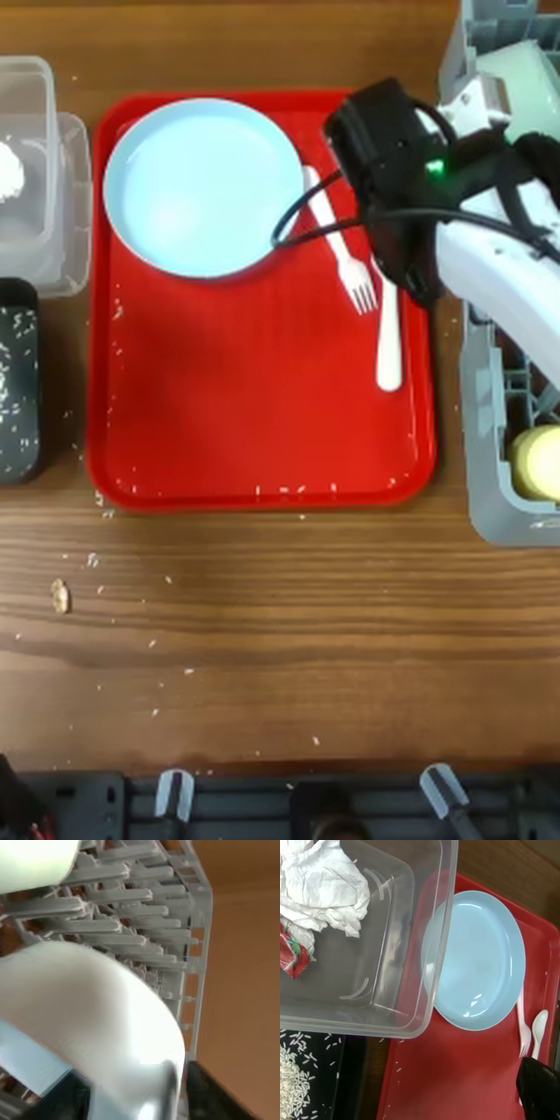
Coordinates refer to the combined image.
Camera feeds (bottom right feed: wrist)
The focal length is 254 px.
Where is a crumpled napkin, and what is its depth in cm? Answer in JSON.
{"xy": [315, 879], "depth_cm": 22.5}
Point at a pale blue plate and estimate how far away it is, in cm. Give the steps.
Position in the image: (477, 956)
Endpoints: (481, 1029), (503, 905)
Apparent size = √((503 − 481)² + (1029 − 905)²) = 126 px
Physical size ≈ 17.9 cm
Depth = focal length × physical size ÷ apparent size = 254 × 17.9 ÷ 126 = 36.1 cm
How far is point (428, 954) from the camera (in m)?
0.206
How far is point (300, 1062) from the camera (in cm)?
25.2
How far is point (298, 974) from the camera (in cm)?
22.6
